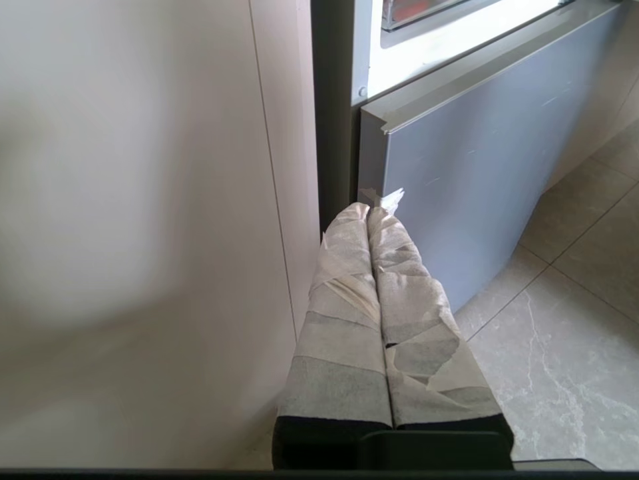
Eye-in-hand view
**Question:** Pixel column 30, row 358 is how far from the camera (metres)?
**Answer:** That's 0.441 m.

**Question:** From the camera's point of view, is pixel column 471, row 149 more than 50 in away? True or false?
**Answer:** false

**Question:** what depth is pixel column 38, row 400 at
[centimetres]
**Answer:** Pixel column 38, row 400 sits about 48.2 cm away.

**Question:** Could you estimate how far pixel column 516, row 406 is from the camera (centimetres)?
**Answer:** Approximately 106.7 cm.

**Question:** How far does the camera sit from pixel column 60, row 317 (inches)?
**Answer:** It's about 17.2 in away.

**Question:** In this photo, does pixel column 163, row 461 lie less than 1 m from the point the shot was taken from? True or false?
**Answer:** true

